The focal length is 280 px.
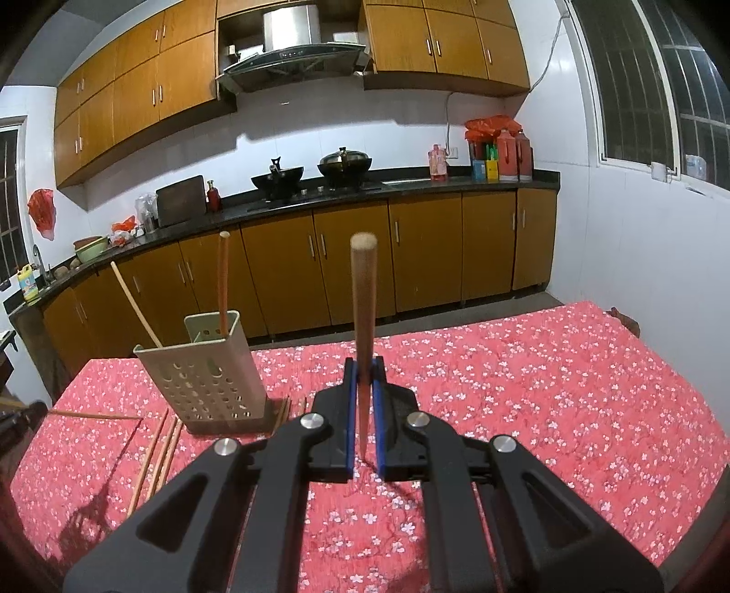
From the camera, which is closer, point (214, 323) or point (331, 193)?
point (214, 323)

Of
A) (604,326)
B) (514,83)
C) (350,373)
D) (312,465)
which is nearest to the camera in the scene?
(312,465)

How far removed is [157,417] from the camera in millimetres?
318

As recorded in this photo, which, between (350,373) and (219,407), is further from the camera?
(219,407)

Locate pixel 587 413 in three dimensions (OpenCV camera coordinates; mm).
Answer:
(290, 151, 254)

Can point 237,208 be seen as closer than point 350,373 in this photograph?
No

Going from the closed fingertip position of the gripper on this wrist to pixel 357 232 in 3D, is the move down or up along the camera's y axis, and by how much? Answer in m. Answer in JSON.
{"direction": "up", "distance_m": 0.370}

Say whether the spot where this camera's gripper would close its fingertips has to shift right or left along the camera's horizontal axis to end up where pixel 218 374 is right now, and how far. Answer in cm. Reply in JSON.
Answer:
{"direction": "left", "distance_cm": 15.7}

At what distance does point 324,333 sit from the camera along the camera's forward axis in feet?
5.431

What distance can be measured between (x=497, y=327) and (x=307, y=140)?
5.745ft

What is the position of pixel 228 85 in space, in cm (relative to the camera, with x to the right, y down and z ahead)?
(-83.2, -130.5, 120.4)

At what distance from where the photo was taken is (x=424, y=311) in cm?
174.7

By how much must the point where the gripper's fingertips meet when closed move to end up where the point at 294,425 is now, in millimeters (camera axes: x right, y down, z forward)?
(-22, 1, -54)

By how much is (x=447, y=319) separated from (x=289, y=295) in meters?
0.929

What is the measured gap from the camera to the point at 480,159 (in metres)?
1.738

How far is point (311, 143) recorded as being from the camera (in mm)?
1673

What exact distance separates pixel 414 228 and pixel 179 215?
5.345 feet

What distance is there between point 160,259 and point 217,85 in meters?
1.070

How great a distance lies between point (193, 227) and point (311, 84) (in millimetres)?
1234

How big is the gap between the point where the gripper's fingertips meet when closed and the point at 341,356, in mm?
318

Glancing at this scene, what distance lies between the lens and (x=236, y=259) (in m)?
1.366

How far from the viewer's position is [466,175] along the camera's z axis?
188.2 centimetres

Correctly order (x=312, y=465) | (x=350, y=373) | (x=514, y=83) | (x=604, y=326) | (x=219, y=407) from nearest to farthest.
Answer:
1. (x=312, y=465)
2. (x=350, y=373)
3. (x=219, y=407)
4. (x=604, y=326)
5. (x=514, y=83)

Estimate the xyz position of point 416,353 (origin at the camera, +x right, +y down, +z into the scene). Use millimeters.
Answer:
(82, 88, 428)

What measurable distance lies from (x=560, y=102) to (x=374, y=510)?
2.093 m

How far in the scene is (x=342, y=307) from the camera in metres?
1.589

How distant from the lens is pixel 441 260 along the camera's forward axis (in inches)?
60.92
